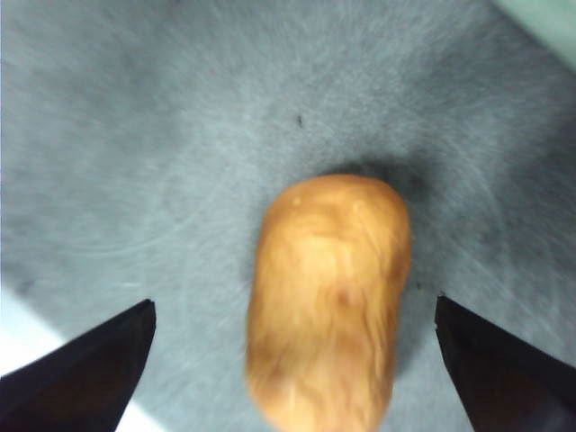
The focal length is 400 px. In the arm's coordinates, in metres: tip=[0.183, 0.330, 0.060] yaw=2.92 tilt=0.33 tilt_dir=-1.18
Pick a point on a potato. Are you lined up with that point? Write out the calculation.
Potato: at (333, 252)
Going straight down, the gripper lands at: (298, 312)
Offset right in the image ≈ 0.011 m
Offset up in the image ≈ 0.021 m
Image right, in the arm's axes = (cos(yaw), sin(yaw)) = (cos(2.92), sin(2.92)) = (-0.976, 0.220)
Image up, in the arm's axes = (-sin(yaw), cos(yaw)) = (-0.220, -0.976)
Move = offset right × image right + offset up × image up = 0.011 × (-0.976, 0.220) + 0.021 × (-0.220, -0.976) = (-0.015, -0.018) m
Target = tip + move = (0.183, 0.330) + (-0.015, -0.018) = (0.168, 0.312) m
Distance to move = √((-0.015)² + (-0.018)²) = 0.023 m
Lined up (within 0.02 m)? 0.023 ≥ 0.02, so no
